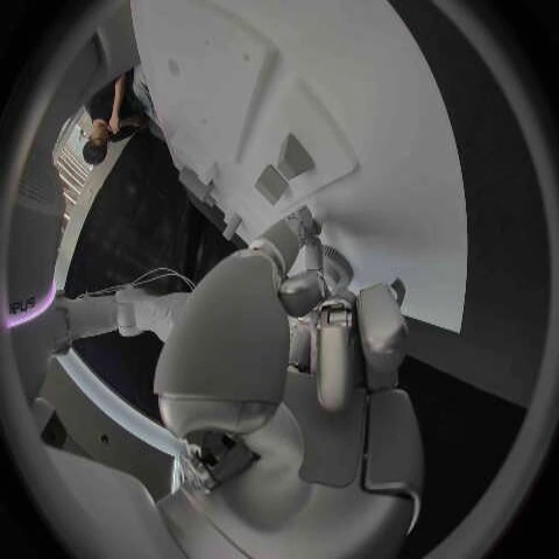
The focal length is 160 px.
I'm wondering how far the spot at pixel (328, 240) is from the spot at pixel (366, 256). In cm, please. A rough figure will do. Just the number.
4
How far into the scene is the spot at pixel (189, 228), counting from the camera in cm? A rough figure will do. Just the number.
120
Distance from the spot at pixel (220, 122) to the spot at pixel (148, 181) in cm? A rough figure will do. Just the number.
127
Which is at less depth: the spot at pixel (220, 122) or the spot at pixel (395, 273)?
spot at pixel (220, 122)
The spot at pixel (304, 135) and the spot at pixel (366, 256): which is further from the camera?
spot at pixel (366, 256)
